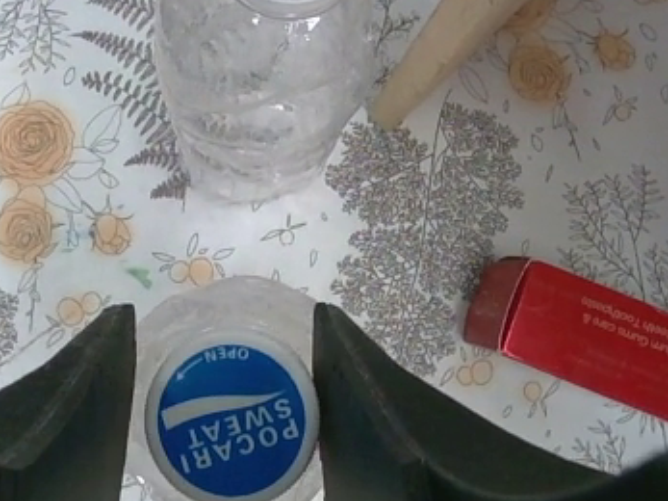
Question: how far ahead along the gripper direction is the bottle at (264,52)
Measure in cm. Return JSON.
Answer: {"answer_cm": 6.4}

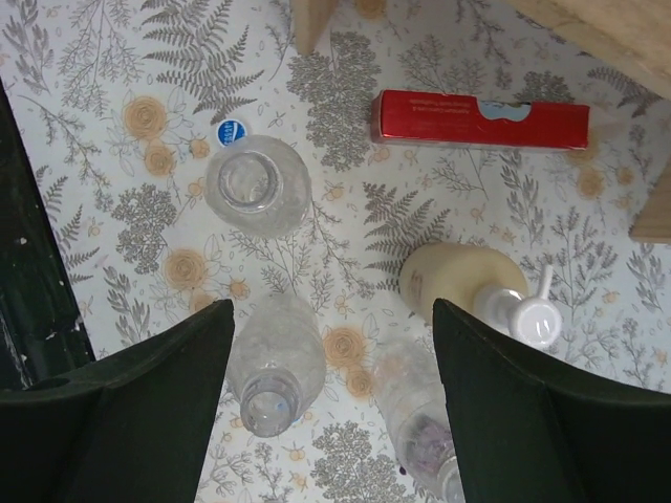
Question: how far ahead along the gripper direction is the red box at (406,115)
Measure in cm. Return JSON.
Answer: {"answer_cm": 23.7}

